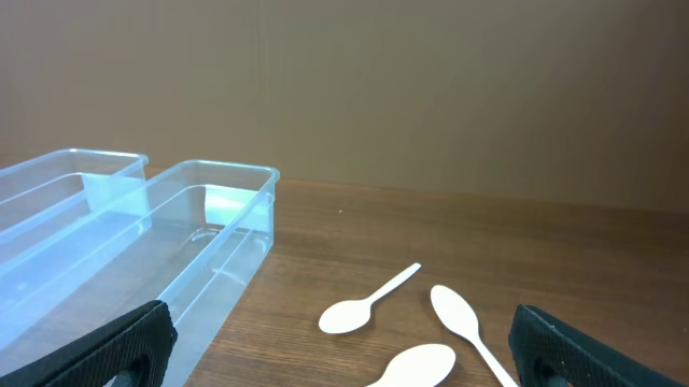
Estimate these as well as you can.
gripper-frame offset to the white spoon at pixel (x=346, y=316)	right: 0.3 cm, down: 17.9 cm, forward: 18.6 cm
